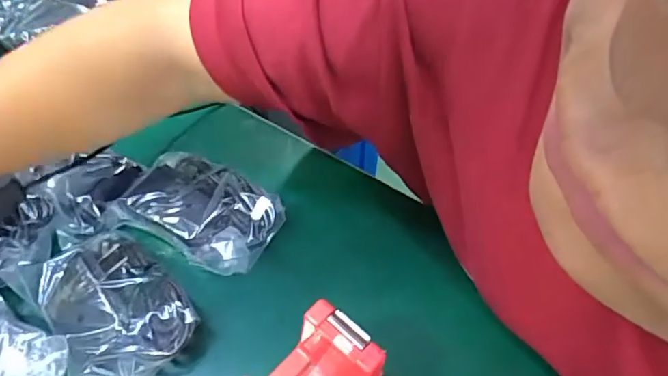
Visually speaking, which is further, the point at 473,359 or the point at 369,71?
the point at 473,359

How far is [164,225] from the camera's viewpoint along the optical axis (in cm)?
35.8

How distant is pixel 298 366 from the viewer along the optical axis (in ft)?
0.964

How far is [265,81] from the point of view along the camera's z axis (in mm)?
288

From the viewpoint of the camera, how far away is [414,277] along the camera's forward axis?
1.198ft

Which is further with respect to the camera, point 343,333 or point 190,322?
point 190,322

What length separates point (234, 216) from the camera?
0.363m

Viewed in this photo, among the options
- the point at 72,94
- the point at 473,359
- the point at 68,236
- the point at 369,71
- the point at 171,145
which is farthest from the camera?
the point at 171,145

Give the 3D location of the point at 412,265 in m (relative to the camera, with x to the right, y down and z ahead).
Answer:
(0.058, 0.057, 0.370)

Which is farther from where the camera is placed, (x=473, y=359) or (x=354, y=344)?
(x=473, y=359)

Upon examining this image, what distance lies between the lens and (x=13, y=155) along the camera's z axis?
0.303 m

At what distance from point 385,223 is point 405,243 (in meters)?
0.022

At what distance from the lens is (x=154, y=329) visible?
31.2 cm

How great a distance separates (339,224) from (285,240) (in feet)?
0.144

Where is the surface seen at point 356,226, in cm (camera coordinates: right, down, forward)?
(1.7, 3.0, 39.4)

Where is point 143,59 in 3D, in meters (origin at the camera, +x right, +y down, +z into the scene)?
(-0.113, -0.076, 0.296)

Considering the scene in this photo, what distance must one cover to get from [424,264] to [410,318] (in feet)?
0.136

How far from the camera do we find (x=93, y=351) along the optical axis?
302mm

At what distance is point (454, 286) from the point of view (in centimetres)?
35.4

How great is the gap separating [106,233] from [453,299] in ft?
0.832

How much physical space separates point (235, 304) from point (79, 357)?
4.07 inches

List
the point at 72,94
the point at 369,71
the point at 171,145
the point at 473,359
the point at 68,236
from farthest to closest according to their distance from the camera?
the point at 171,145 > the point at 68,236 > the point at 473,359 > the point at 72,94 > the point at 369,71
